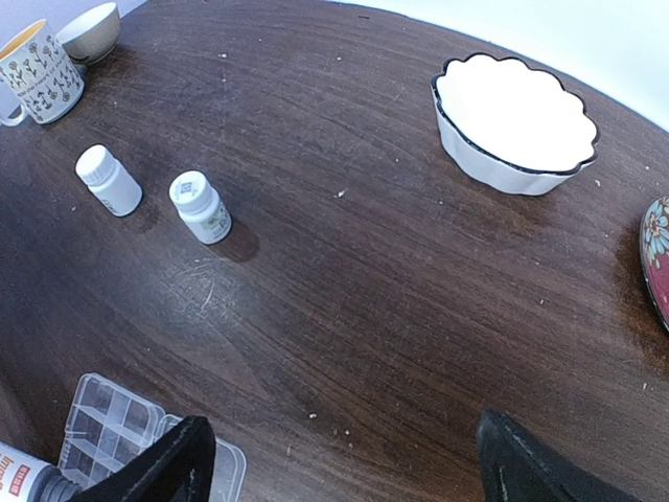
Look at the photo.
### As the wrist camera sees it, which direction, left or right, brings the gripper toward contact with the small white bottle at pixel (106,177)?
left

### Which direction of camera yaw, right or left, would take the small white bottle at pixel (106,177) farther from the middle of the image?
right

